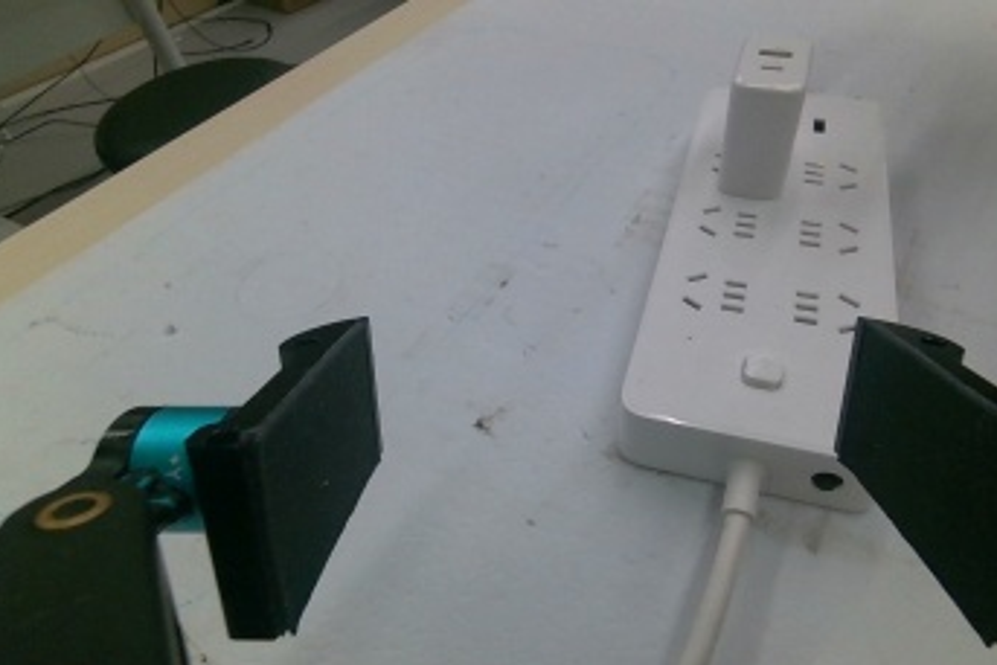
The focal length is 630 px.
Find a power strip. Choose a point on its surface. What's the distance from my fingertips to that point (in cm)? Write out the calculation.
Where the fingertips would meet: pixel (606, 390), depth ~ 11.4 cm
Power strip: pixel (777, 265), depth ~ 24.0 cm
Ahead = object depth - fingertip depth = 24.0 - 11.4 = 12.6 cm
Right of the fingertips ~ 7.6 cm
Down from the fingertips ~ -3.9 cm
Straight-line distance = sqrt(ahead**2 + right**2 + down**2) = sqrt(12.6**2 + 7.6**2 + (-3.9)**2) = 15.2 cm
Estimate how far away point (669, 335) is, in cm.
22.0
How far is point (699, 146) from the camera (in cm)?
29.6
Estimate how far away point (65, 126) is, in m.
1.982
